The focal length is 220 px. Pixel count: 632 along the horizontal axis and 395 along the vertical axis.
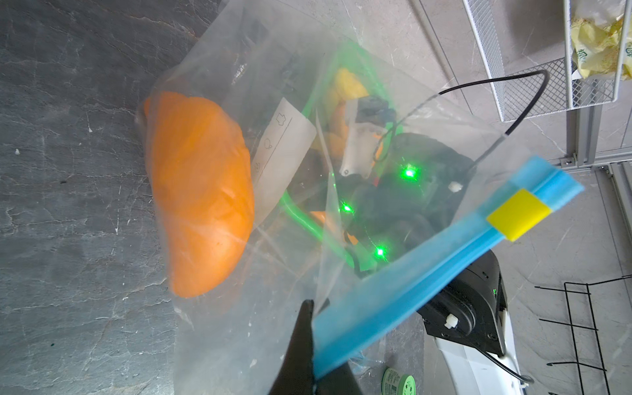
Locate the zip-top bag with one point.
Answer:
[239, 334]

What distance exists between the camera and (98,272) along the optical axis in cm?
22.6

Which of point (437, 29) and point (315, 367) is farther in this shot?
point (437, 29)

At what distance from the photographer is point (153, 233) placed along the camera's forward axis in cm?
26.1

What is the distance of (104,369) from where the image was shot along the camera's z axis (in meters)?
0.221

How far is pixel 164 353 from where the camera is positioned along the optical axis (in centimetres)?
25.4

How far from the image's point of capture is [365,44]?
1.484 feet

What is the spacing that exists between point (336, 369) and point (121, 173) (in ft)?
0.976

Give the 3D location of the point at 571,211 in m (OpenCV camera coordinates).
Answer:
(0.725, 0.062, 0.625)

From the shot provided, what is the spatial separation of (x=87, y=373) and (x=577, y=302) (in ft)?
3.161

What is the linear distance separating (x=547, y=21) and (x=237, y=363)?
2.251 ft

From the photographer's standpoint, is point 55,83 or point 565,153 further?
point 565,153

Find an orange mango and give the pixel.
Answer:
[201,191]

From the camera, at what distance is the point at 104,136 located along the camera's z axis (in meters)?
0.242

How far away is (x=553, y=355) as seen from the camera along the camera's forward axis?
563mm

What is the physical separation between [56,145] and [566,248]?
1045 mm

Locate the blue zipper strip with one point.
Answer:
[410, 284]

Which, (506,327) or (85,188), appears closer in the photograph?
(506,327)

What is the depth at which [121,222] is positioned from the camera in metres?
0.243

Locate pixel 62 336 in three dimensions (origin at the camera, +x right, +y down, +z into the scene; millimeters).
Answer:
(-235, 129, 205)
